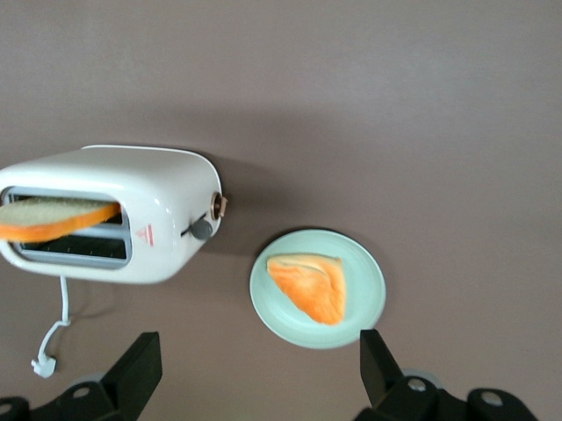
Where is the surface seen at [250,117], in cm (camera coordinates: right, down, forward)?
(-4.6, -12.8, 45.8)

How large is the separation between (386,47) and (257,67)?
6.42 inches

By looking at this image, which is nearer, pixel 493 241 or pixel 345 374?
pixel 493 241

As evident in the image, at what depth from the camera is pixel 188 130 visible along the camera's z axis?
473 mm

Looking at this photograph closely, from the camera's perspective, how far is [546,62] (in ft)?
1.303

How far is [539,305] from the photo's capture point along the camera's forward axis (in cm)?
48.9

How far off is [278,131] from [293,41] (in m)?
0.112

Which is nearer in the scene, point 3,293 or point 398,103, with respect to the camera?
point 398,103

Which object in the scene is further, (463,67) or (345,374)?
(345,374)

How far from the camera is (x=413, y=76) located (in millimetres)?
419

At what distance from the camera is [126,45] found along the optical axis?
0.449m

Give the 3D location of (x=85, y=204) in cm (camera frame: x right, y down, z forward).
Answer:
(-20.8, -0.7, 35.2)

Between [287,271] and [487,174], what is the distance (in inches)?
11.76

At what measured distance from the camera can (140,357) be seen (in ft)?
0.388

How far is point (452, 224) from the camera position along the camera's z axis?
0.469 metres

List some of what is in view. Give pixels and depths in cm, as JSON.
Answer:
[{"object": "toaster button", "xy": [201, 231], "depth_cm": 37.0}, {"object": "pale green plate", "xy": [365, 308], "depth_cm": 51.1}, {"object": "orange pastry", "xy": [312, 285], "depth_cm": 47.0}, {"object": "cream-white toaster", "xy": [166, 210], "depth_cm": 34.2}]

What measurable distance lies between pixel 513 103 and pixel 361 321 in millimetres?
360

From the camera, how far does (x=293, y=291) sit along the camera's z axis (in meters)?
0.479
